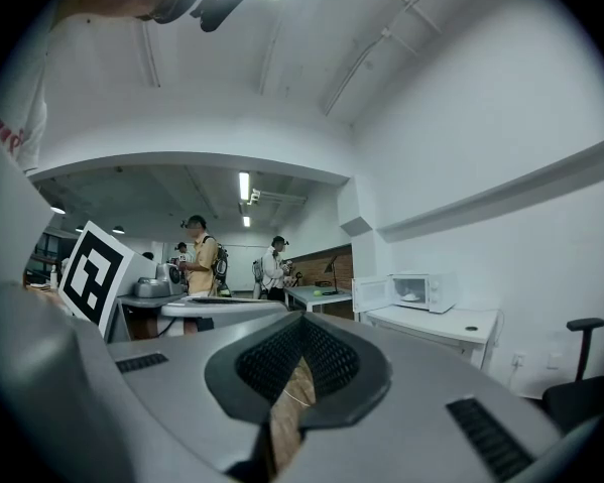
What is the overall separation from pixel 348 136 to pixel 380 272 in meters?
1.901

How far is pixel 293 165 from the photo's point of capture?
151.9 centimetres

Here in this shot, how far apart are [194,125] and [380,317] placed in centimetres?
245.0

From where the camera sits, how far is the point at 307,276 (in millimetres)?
3862

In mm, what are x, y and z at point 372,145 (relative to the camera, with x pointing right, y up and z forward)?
(847, 1163, 1558)

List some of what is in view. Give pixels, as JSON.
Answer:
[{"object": "microwave", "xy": [423, 291]}]

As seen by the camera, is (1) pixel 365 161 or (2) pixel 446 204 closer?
(2) pixel 446 204

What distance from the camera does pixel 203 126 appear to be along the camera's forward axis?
1227 mm

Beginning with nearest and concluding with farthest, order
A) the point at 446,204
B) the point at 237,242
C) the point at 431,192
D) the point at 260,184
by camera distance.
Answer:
1. the point at 446,204
2. the point at 431,192
3. the point at 260,184
4. the point at 237,242

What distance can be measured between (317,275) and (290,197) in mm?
2025

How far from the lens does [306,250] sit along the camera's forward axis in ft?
12.156

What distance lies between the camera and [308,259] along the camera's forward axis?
388.5cm

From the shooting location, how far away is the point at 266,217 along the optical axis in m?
6.108

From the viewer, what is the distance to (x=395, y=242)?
1.463 meters

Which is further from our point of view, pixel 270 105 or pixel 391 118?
pixel 270 105

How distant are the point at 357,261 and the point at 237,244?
18.739ft

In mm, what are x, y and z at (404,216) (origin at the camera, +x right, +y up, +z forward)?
(925, 227, 1201)

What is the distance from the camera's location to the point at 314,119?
5.659 ft
